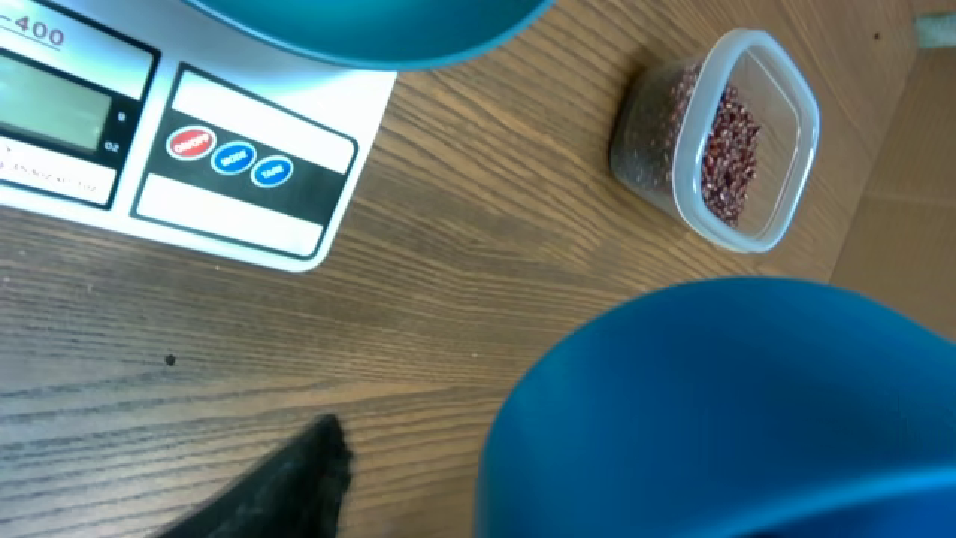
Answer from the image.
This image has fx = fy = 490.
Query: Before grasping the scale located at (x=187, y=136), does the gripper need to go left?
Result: yes
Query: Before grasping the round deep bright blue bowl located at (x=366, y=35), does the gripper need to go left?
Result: yes
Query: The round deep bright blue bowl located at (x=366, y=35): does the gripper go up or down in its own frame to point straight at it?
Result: up
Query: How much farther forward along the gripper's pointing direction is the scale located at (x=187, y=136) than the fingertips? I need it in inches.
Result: ~4.0 inches
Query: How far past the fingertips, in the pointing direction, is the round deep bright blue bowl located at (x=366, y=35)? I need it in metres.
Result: ~0.089 metres
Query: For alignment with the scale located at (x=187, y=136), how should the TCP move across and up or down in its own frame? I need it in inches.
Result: left 4.0 inches; up 1.6 inches
